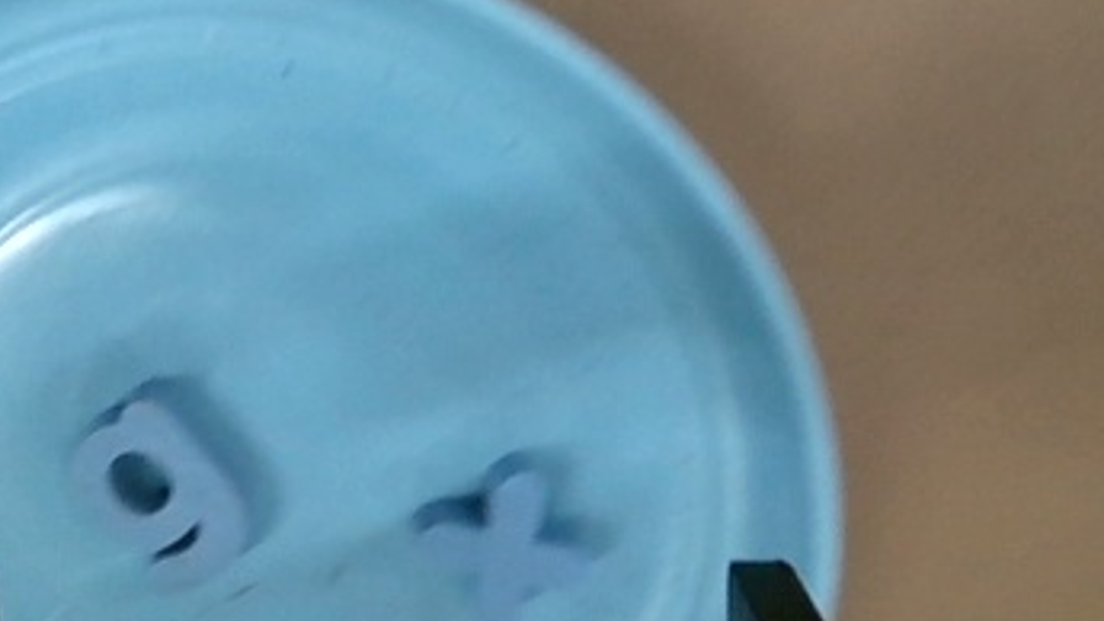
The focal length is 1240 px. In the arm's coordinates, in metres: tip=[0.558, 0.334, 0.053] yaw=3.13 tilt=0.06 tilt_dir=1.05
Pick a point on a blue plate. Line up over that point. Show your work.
Blue plate: at (222, 276)
Where the gripper would land: (389, 431)
Offset right in the picture ~ -0.028 m
Offset up in the picture ~ 0.028 m
Picture right, in the arm's axes = (cos(yaw), sin(yaw)) = (cos(3.13), sin(3.13)) = (-1.000, 0.012)
Picture up, in the arm's axes = (-sin(yaw), cos(yaw)) = (-0.012, -1.000)
Move = offset right * picture right + offset up * picture up = -0.028 * (-1.000, 0.012) + 0.028 * (-0.012, -1.000) = (0.028, -0.028) m
New position = tip + move = (0.558, 0.334) + (0.028, -0.028) = (0.586, 0.306) m
Distance to move = sqrt(0.028**2 + (-0.028)**2) = 0.040 m
Already lined up (within 0.02 m)? 0.040 >= 0.02, so no
